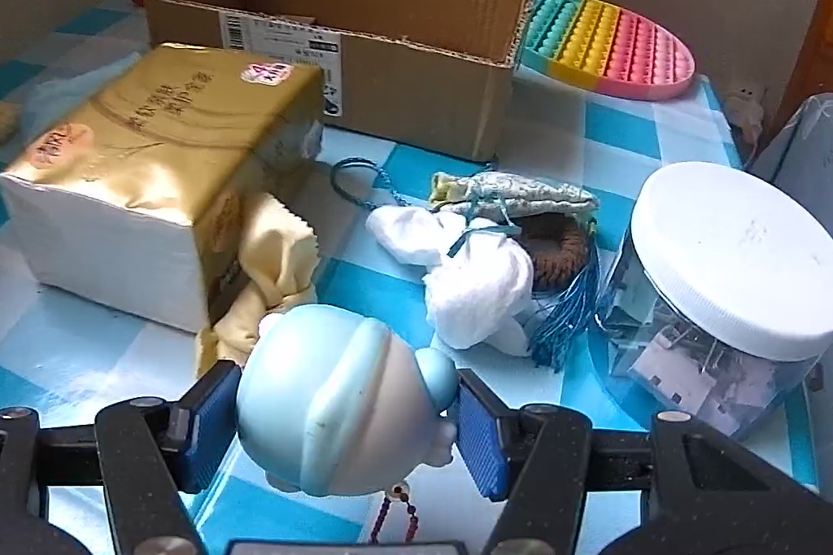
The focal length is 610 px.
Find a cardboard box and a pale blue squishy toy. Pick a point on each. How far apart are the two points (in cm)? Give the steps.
Cardboard box: at (414, 48), depth ≈ 30.3 cm
Pale blue squishy toy: at (337, 408), depth ≈ 11.0 cm
Difference across the image ≈ 13.6 cm
Depth difference = 30.3 - 11.0 = 19.3 cm
Total distance = sqrt(difference across the image^2 + depth difference^2) = sqrt(13.6^2 + 19.3^2) = 23.6 cm
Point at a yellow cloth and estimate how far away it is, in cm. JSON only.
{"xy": [278, 246], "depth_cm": 22.2}
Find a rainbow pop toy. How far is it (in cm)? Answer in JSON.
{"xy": [590, 45], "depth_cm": 46.1}
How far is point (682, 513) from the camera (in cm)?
5.9
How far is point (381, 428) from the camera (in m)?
0.11
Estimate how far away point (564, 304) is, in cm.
25.0
